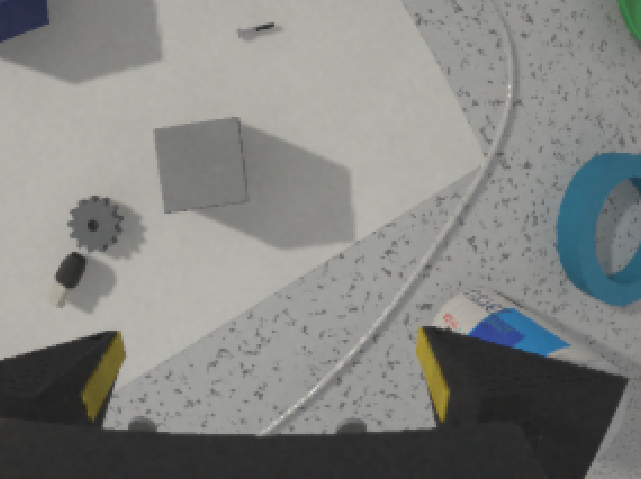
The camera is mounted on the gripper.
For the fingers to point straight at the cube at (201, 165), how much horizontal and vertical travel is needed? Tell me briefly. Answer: Jog 3.7 cm left and 2.6 cm up.
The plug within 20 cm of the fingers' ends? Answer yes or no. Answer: Yes.
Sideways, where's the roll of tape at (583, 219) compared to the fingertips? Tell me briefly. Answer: Roughly 18.8 cm right for the roll of tape.
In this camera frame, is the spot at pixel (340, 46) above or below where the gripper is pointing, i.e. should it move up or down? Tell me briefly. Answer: Up, in the camera frame.
